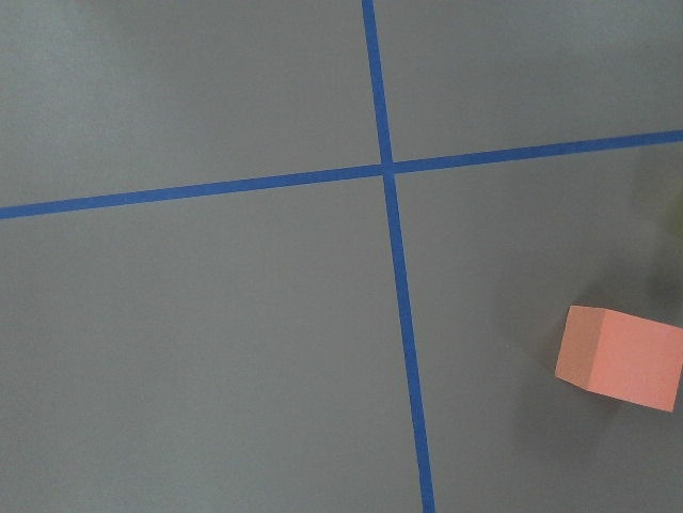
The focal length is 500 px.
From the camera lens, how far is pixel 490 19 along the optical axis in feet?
1.415

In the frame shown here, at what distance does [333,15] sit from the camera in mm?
433

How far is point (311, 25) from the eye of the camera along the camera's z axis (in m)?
0.433

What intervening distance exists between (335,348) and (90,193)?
0.250m

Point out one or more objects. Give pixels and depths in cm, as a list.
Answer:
- orange block (621,358): 34.6 cm

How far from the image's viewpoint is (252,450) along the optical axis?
41.2cm

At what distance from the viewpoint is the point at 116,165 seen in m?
0.428

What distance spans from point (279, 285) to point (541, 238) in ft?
0.740

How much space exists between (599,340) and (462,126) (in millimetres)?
203

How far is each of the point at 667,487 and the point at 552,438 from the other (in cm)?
10.2

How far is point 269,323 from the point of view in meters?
0.418

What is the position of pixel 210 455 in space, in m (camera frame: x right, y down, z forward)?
(-0.109, 0.164, 0.412)

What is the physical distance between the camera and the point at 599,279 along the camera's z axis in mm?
416

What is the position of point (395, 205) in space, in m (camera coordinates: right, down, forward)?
(0.046, -0.045, 0.422)

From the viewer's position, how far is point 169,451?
1.355ft
